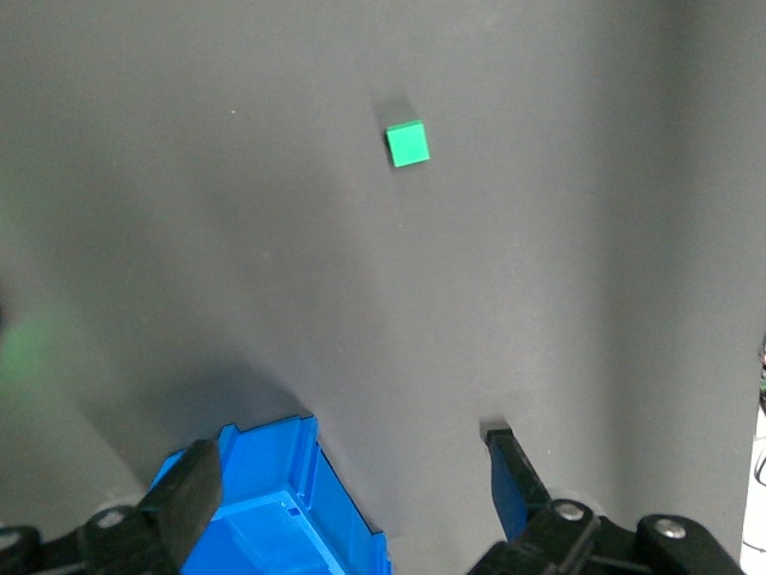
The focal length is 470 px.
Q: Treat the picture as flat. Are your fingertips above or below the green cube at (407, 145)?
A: below
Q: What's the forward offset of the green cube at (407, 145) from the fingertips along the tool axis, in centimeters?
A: 33.3 cm
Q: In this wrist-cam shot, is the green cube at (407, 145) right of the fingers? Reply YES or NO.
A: YES
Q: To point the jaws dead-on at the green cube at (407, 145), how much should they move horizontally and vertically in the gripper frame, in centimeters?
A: right 3.1 cm / up 18.6 cm
